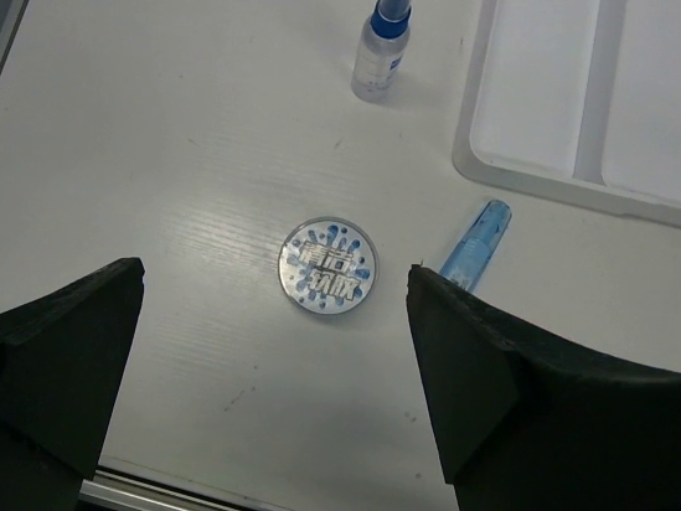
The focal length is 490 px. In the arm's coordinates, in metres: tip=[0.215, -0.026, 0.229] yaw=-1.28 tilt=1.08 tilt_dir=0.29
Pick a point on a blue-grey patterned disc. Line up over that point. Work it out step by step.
Blue-grey patterned disc: at (329, 261)
Going straight down, the gripper lands at: (283, 294)
Error right in the image ≈ 0.028 m
Error up in the image ≈ 0.021 m
Image right, in the arm's axes = (cos(yaw), sin(yaw)) = (cos(-1.28), sin(-1.28)) = (0.287, -0.958)
Image up, in the arm's axes = (-sin(yaw), cos(yaw)) = (0.958, 0.287)
Move = error right × image right + error up × image up = 0.028 × (0.287, -0.958) + 0.021 × (0.958, 0.287) = (0.028, -0.021) m
Target = tip + move = (0.215, -0.026) + (0.028, -0.021) = (0.243, -0.047) m
Length of the move = √(0.028² + (-0.021)²) = 0.035 m
Already lined up (within 0.02 m)? 0.035 ≥ 0.02, so no
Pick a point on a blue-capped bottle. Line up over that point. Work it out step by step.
Blue-capped bottle: at (386, 29)
Going straight down, the gripper lands at: (283, 294)
Error right in the image ≈ 0.061 m
Error up in the image ≈ 0.160 m
Image right, in the arm's axes = (cos(yaw), sin(yaw)) = (cos(-1.28), sin(-1.28)) = (0.287, -0.958)
Image up, in the arm's axes = (-sin(yaw), cos(yaw)) = (0.958, 0.287)
Move = error right × image right + error up × image up = 0.061 × (0.287, -0.958) + 0.160 × (0.958, 0.287) = (0.171, -0.013) m
Target = tip + move = (0.215, -0.026) + (0.171, -0.013) = (0.386, -0.039) m
Length of the move = √(0.171² + (-0.013)²) = 0.171 m
Already lined up (within 0.02 m)? 0.171 ≥ 0.02, so no
